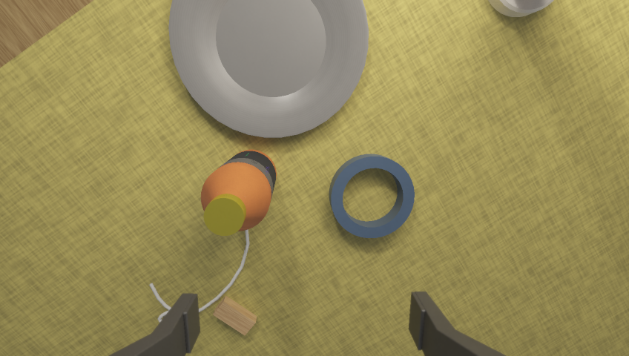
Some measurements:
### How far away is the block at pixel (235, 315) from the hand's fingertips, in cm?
32.8 cm

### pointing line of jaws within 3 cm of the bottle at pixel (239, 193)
nope

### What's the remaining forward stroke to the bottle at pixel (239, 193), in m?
0.126 m

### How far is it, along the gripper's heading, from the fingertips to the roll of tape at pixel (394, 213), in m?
0.265 m

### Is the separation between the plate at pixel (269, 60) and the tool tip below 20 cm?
nope

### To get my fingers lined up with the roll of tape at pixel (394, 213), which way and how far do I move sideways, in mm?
right 113 mm

